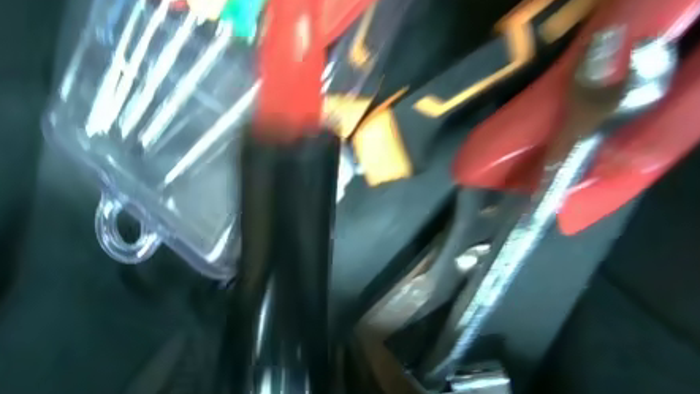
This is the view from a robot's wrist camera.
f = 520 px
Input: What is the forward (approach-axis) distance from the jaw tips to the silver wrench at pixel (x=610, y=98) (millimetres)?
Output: 23 mm
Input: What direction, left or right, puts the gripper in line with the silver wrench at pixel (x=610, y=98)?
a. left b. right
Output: b
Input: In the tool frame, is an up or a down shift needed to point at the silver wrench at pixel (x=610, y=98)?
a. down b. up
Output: b
